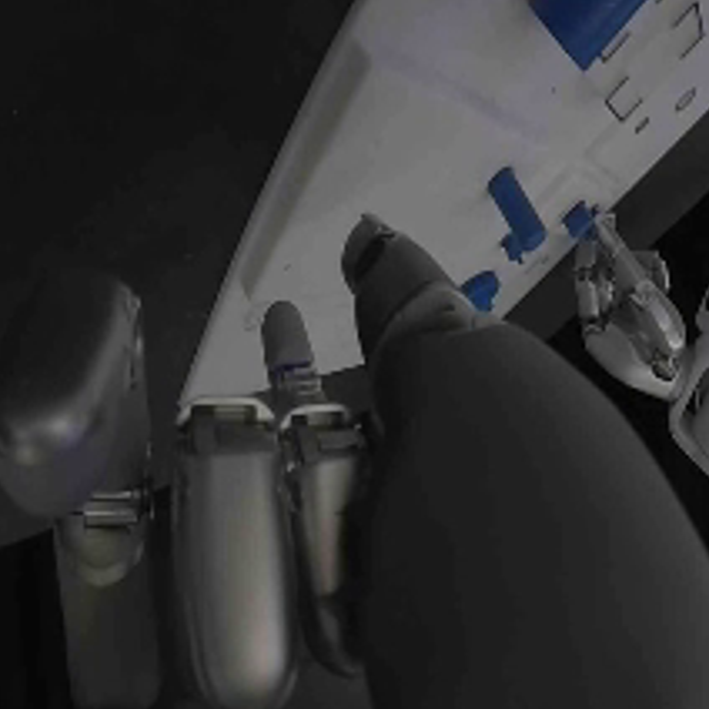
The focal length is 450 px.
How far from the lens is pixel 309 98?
0.492 ft

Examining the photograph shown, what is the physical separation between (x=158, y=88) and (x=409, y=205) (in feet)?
0.397

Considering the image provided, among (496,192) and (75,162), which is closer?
(75,162)

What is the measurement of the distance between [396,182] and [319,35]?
0.065 m

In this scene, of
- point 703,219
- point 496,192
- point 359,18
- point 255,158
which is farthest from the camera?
point 703,219

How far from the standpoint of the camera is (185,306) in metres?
0.207

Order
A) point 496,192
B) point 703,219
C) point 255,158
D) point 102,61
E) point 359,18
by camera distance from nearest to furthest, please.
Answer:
point 102,61 → point 359,18 → point 255,158 → point 496,192 → point 703,219

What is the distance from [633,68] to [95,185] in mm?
246

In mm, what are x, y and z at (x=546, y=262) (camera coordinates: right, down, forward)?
(198, -79, 436)

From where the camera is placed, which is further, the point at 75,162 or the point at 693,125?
the point at 693,125

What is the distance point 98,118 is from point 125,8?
2.9 centimetres

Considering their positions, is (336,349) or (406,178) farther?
(336,349)

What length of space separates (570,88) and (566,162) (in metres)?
0.071

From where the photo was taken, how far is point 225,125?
145 mm

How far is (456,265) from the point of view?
0.314 metres

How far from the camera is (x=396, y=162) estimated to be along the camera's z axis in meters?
0.176

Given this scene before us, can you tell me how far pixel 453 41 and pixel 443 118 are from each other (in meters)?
0.025

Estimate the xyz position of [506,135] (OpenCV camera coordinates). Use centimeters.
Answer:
(7.2, -8.6, 19.9)

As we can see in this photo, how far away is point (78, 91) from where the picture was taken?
108mm

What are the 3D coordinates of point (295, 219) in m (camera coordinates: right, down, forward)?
(-0.023, -0.042, 0.171)

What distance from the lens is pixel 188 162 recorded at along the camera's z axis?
0.488 ft

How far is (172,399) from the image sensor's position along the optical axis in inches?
10.37

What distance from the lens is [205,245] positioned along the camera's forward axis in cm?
18.5
